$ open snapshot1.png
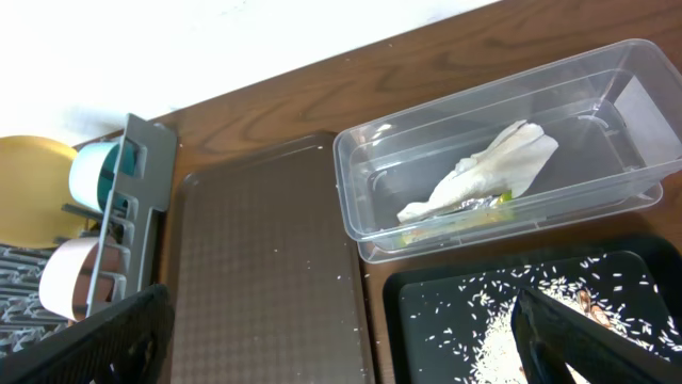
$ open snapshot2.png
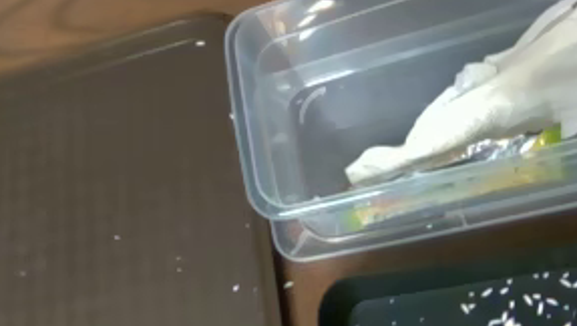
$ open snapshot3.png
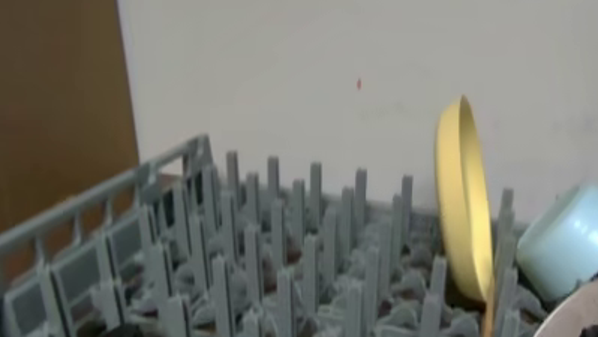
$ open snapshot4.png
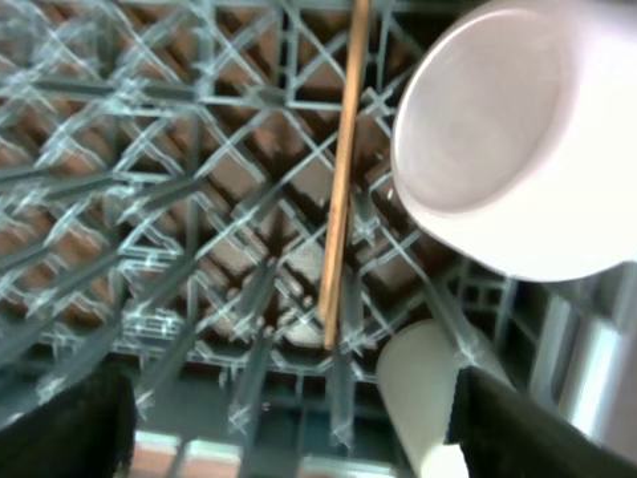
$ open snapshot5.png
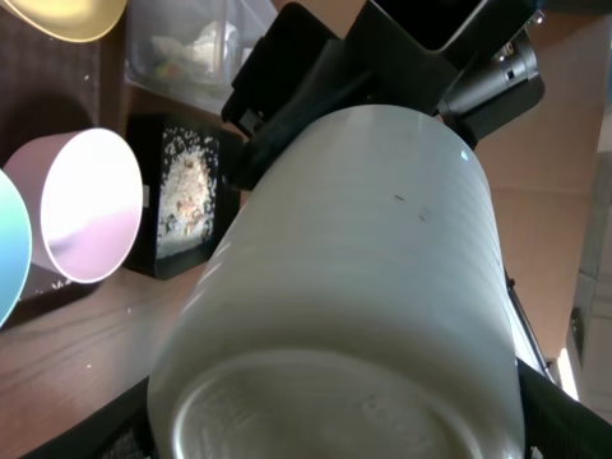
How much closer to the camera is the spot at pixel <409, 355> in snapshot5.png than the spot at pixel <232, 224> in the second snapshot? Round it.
40 cm.
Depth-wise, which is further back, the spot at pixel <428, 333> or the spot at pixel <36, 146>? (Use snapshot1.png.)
The spot at pixel <36, 146>.
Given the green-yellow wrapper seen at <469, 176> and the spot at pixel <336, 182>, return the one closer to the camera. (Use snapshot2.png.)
The green-yellow wrapper seen at <469, 176>.
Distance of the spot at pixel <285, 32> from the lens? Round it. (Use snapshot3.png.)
63 cm.
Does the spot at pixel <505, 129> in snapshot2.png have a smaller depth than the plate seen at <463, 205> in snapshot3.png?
Nope.
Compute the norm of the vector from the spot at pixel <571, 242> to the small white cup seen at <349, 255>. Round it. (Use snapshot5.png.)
104 cm.
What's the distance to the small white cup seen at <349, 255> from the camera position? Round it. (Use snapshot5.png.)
7 cm.
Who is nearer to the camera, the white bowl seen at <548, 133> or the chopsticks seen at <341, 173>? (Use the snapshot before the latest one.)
The white bowl.
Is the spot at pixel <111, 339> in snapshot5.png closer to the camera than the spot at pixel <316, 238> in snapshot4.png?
Nope.
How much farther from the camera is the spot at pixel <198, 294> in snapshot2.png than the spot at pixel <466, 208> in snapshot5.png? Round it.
36 cm.
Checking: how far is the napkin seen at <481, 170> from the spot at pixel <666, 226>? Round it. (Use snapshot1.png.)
18 cm.
